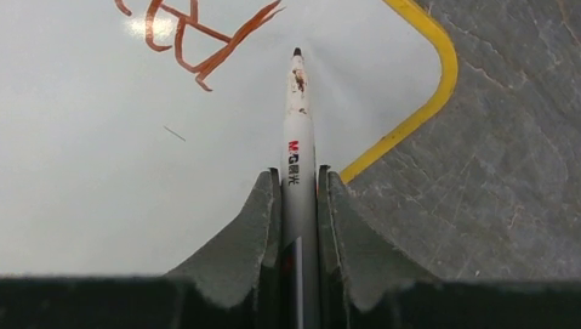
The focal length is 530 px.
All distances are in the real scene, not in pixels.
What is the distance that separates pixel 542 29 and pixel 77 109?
37.8 centimetres

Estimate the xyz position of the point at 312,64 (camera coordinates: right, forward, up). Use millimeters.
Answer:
(8, 192, 37)

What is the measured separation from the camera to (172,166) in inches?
9.39

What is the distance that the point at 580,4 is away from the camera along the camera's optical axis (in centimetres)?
43.4

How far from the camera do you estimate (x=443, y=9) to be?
397mm

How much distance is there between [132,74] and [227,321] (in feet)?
0.582

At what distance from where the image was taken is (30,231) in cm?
28.1

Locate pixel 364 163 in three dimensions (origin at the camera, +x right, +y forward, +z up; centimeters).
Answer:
(3.1, 22.0, 0.1)

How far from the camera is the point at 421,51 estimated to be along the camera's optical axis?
0.183 metres

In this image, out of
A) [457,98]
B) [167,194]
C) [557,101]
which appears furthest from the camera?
[557,101]

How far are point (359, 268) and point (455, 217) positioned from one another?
0.375 meters

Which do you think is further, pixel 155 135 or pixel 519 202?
pixel 519 202

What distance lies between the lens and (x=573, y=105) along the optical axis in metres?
0.451

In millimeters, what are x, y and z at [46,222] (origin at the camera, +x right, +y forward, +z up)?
(-124, 275, -29)

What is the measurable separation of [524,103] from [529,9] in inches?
3.11

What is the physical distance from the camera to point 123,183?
9.83 inches

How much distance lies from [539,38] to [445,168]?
0.453 feet

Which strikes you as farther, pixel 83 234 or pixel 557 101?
pixel 557 101

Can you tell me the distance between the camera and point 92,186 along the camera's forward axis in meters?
0.253

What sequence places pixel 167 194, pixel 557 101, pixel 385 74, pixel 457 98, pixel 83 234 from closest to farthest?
pixel 385 74, pixel 167 194, pixel 83 234, pixel 457 98, pixel 557 101

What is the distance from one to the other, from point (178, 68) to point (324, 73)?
0.056m

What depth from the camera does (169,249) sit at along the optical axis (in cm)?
27.9
